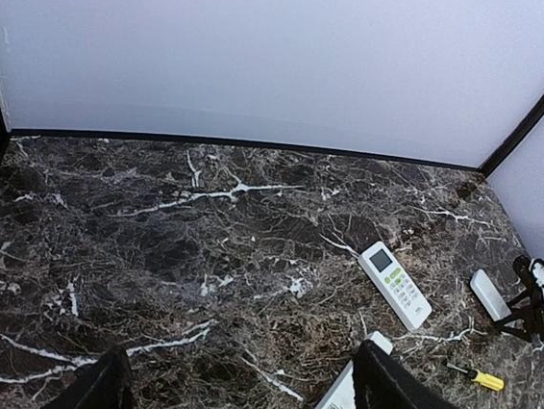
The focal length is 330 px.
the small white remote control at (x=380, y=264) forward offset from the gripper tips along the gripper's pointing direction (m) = 0.29
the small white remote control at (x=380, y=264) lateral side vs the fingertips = right
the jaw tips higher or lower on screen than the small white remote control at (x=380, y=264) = lower
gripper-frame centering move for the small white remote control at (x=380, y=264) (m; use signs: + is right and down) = (0.20, 0.19)
